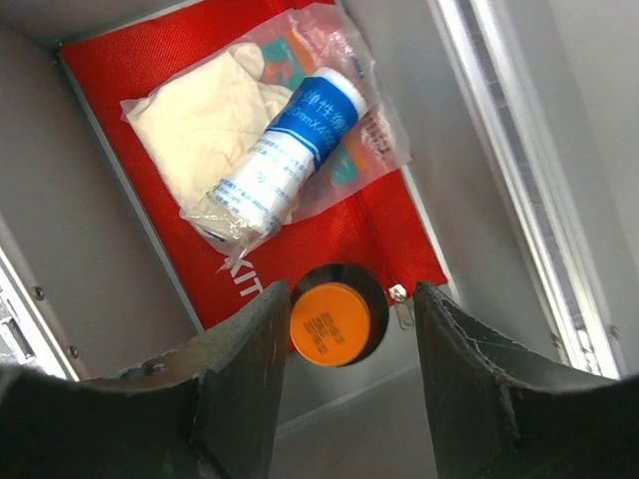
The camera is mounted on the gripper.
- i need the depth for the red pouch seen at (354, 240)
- 24.2 centimeters
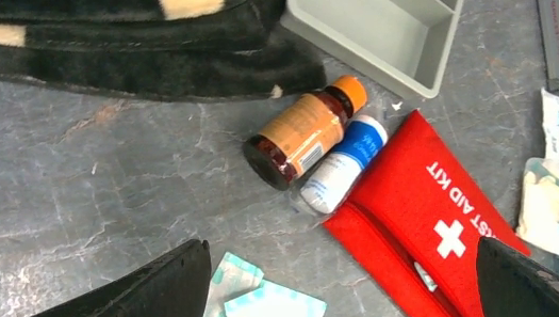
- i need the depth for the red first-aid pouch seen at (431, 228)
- 36.8 centimeters
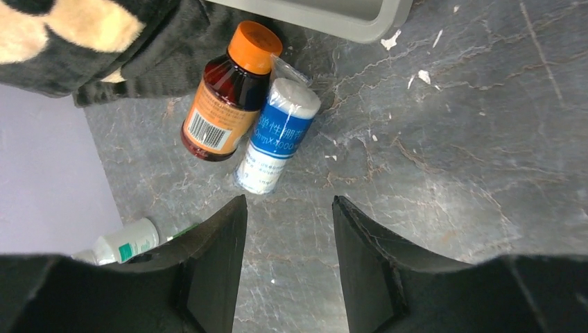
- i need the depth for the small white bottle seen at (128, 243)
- 40.0 centimeters
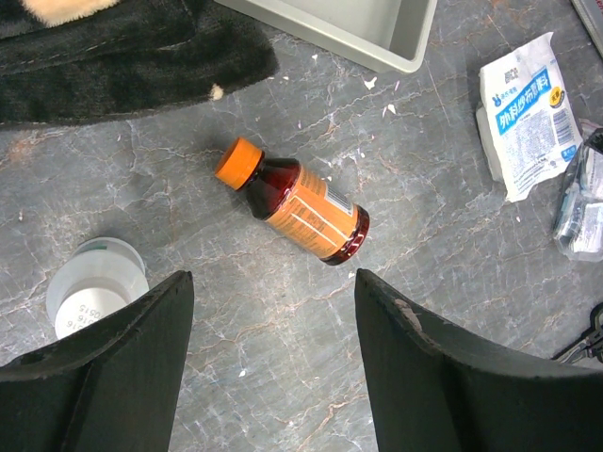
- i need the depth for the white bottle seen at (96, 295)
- 15.4 centimeters
